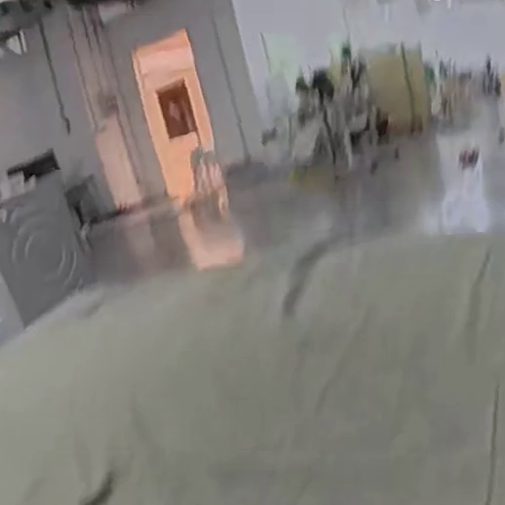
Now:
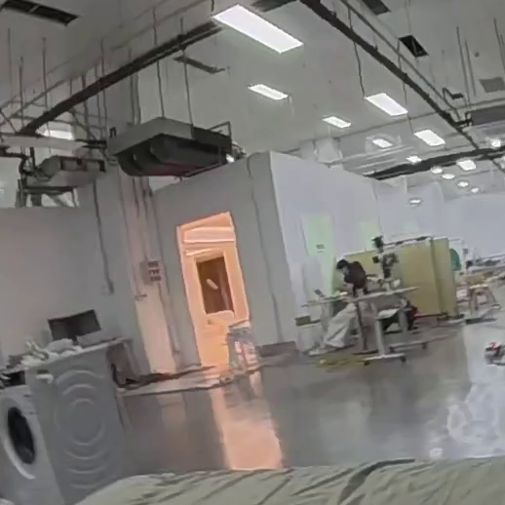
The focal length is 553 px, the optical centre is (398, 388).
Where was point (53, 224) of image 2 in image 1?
[1, 73]
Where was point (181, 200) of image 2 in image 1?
[135, 27]
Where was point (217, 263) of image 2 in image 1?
[178, 87]
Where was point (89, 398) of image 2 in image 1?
[46, 230]
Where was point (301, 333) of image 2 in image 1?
[268, 150]
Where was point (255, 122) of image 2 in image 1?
out of view
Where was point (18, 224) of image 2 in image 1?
out of view
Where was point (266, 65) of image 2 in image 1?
out of view
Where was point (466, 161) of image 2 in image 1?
out of view
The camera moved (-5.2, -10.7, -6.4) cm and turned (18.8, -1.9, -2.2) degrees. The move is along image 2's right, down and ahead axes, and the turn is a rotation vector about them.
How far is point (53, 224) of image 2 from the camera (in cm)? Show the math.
Same point in image 1: (1, 73)
Lens distortion: too large to triangulate
Depth ≈ 687.8 cm
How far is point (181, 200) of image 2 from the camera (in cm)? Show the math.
Same point in image 1: (135, 27)
Lens distortion: too large to triangulate
Depth ≈ 753.0 cm
